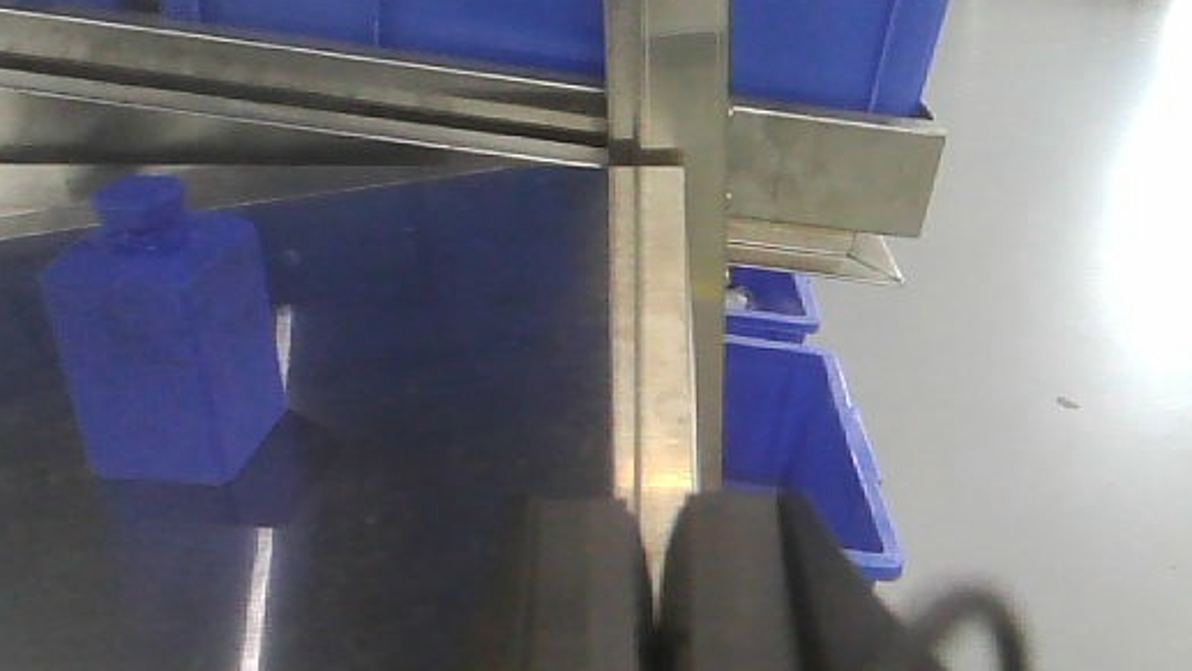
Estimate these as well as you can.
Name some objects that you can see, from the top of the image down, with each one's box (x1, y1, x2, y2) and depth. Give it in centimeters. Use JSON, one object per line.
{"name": "blue plastic bottle", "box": [42, 175, 286, 484], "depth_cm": 32.3}
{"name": "blue plastic bin", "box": [724, 337, 904, 581], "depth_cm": 123.3}

